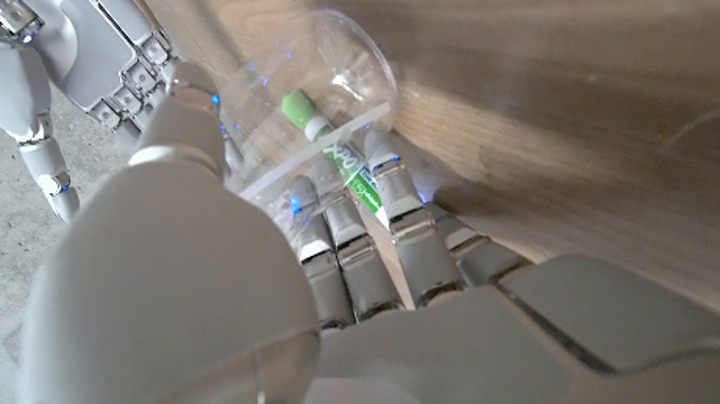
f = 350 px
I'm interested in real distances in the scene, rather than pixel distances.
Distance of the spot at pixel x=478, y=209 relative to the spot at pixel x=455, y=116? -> Just about 4.7 cm.
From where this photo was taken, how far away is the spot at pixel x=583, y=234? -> The depth is 12.0 cm.
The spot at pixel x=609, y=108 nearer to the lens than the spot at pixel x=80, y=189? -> Yes.
